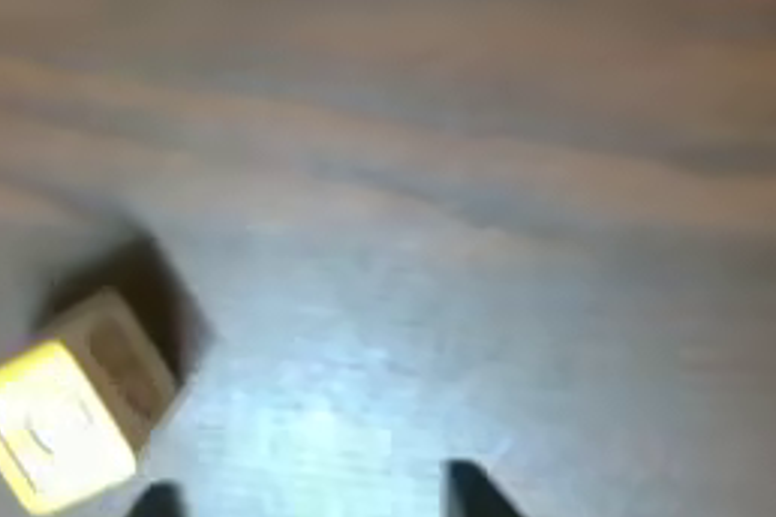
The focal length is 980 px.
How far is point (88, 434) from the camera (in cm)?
19.8
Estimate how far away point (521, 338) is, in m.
0.203
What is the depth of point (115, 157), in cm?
21.4
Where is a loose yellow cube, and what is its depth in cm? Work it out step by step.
Location: (61, 410)
Endpoints: (35, 343), (125, 482)
Size in the image = √((125 − 35)² + (482 − 343)²) = 166 px
Actual size ≈ 3.4 cm
Distance from the camera = focal length × actual size ÷ size in the image = 980 × 3.4 ÷ 166 = 20.1 cm
